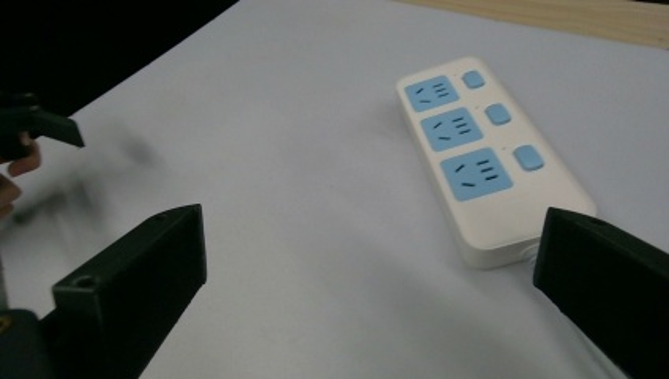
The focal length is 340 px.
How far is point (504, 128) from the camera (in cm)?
22.5
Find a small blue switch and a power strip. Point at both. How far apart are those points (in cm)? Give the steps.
Small blue switch: at (526, 153), depth ≈ 20.8 cm
Power strip: at (502, 177), depth ≈ 20.4 cm
Offset in the image plane ≈ 2.2 cm
Depth offset = 20.8 − 20.4 = 0.4 cm
Straight-line distance = √(offset in the image plane² + depth offset²) = √(2.2² + 0.4²) = 2.2 cm
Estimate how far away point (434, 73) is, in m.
0.276
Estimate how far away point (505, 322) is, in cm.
18.4
